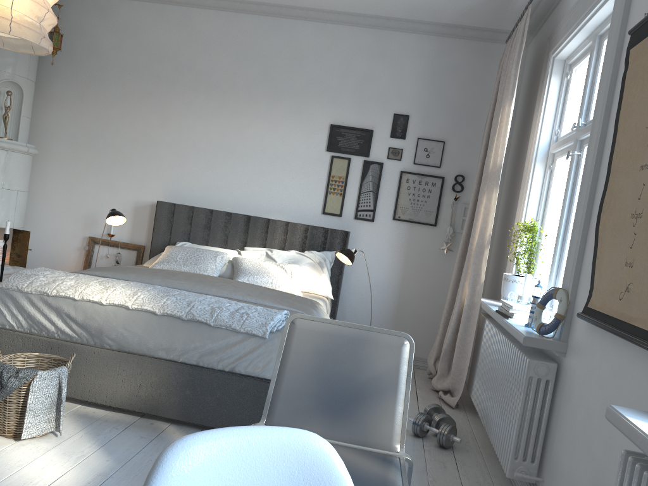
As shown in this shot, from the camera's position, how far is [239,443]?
724 millimetres

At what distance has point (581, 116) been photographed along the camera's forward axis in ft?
9.94

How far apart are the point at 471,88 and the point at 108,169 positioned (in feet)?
10.6

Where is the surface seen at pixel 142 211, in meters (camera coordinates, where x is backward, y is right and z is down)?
(-5.00, -1.62, -0.38)

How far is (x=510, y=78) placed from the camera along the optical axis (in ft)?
11.7

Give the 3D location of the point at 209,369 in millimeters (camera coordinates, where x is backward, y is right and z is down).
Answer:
(-2697, -552, 557)

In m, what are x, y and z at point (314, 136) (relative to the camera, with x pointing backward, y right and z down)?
(-4.78, -0.08, -1.00)

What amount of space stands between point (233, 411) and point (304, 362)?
105 centimetres

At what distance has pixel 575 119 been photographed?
330 cm

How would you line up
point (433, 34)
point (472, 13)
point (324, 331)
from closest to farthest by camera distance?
point (324, 331) → point (472, 13) → point (433, 34)

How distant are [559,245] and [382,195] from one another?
1.90 m

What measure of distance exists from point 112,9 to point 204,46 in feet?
2.97

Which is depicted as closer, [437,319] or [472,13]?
[472,13]

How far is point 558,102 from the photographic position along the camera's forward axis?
11.7 ft

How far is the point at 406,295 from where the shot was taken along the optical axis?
187 inches

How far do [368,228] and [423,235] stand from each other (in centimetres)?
46

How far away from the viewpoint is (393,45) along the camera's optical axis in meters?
4.67

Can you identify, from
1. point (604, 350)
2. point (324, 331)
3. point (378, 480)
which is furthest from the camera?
point (604, 350)

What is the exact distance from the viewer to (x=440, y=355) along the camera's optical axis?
424cm

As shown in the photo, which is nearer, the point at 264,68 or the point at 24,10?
the point at 24,10

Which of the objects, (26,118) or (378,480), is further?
(26,118)

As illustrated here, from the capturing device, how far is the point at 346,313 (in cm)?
481

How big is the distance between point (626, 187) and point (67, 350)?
2.57m
